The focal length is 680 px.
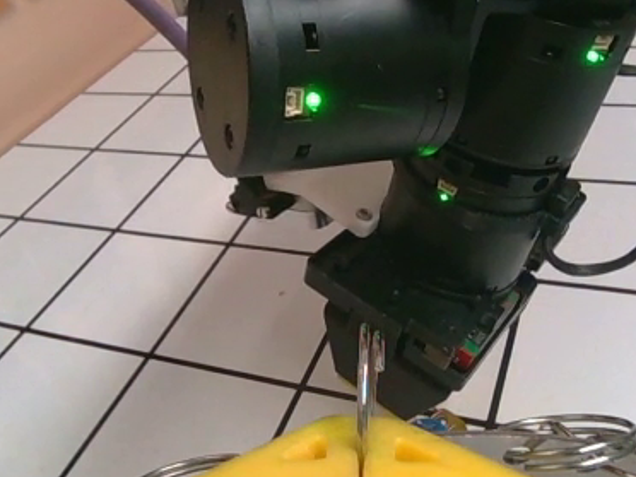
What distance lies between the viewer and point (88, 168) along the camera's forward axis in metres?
0.595

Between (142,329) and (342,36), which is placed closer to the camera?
(342,36)

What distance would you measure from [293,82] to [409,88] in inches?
1.12

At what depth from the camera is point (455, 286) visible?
0.223m

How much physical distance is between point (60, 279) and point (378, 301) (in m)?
0.324

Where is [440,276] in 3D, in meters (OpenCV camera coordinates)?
(0.040, 0.012, 0.222)

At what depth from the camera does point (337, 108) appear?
0.480 ft

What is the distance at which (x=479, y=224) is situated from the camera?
0.663 ft

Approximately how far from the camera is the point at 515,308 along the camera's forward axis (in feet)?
0.813

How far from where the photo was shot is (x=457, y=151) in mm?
192

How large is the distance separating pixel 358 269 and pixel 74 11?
65.7cm

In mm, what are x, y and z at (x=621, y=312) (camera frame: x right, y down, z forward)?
(162, 39, 353)

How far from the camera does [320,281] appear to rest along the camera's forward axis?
236mm

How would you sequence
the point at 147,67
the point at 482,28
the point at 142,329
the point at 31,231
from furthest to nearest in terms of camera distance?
the point at 147,67 → the point at 31,231 → the point at 142,329 → the point at 482,28

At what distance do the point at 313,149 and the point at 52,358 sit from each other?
0.326 metres

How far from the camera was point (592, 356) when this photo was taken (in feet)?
1.102

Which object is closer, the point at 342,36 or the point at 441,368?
the point at 342,36

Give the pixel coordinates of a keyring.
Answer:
(366,373)
